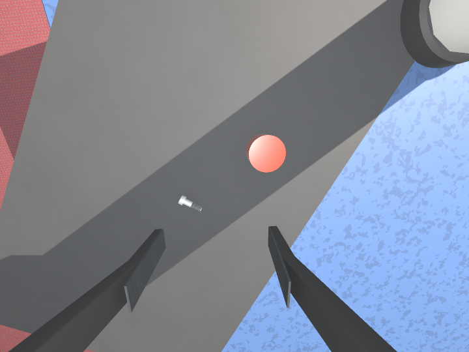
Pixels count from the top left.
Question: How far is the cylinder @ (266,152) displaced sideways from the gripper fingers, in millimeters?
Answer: 39 mm right

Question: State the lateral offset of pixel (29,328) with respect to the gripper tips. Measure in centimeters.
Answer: 23.1 cm left

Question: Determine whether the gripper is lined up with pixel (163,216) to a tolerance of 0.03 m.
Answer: No

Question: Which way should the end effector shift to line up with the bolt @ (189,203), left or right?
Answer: Left

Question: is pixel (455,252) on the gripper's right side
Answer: Yes

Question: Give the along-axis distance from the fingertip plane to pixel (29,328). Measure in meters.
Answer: 0.078 m

